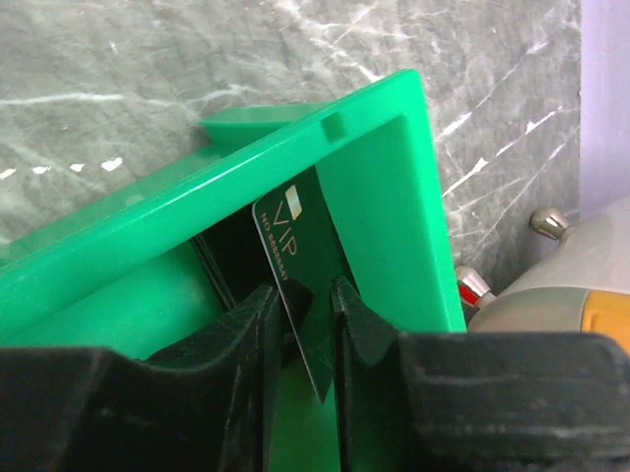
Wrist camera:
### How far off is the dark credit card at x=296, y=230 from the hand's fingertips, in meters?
0.02 meters

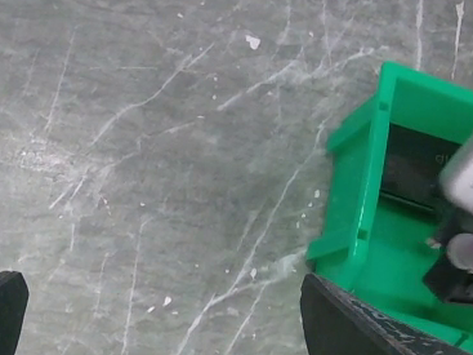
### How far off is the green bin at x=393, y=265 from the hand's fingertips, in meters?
0.29 meters

